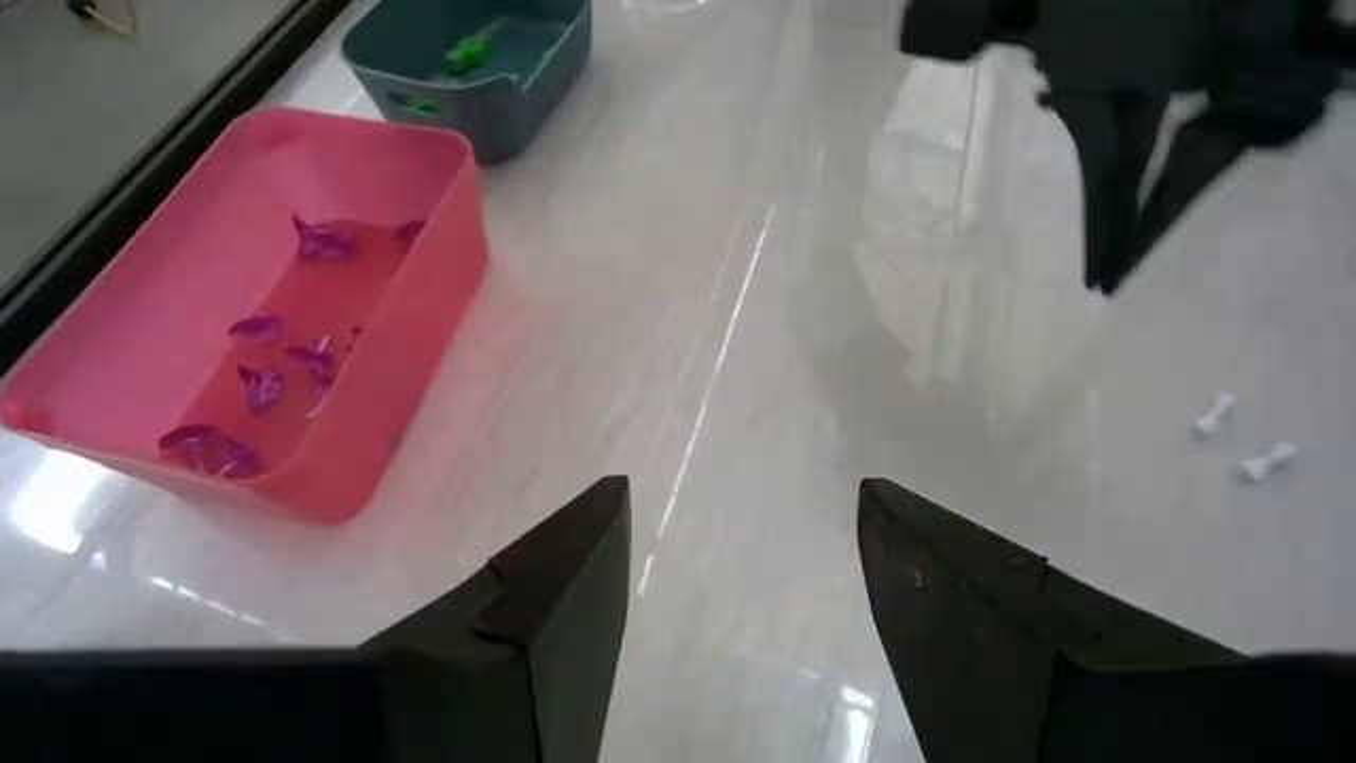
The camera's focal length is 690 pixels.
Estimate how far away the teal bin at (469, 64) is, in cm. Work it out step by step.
Physical size ≈ 12.4 cm
Edge pixels: (361, 82), (573, 82)
Apparent size = 573 - 361 = 212 px
Distance = focal length · physical size / apparent size = 690 · 12.4 / 212 = 40.4 cm
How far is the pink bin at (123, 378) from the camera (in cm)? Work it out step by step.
Physical size ≈ 13.6 cm
Edge pixels: (138, 234), (428, 379)
Apparent size = √((428 - 138)² + (379 - 234)²) = 324 px
Distance = focal length · physical size / apparent size = 690 · 13.6 / 324 = 29.0 cm
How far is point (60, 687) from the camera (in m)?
0.035
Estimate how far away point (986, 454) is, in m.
0.298
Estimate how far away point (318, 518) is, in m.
0.277
